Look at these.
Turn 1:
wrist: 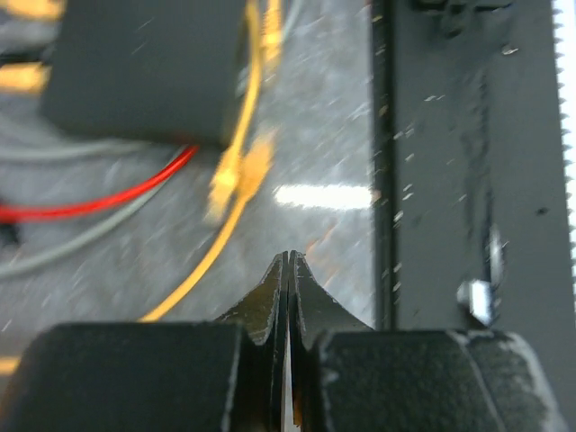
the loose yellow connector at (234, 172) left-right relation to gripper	Left.
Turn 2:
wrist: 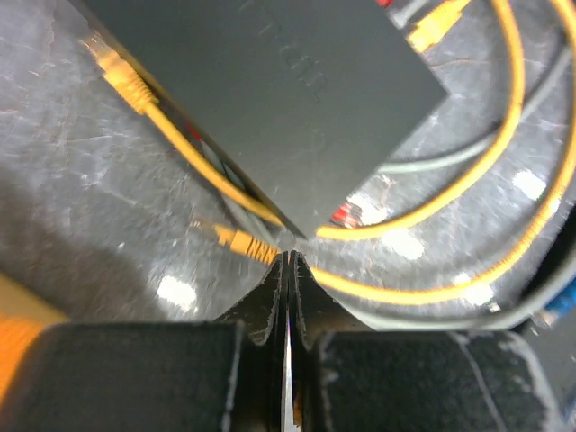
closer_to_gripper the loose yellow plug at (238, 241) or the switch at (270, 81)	The loose yellow plug.
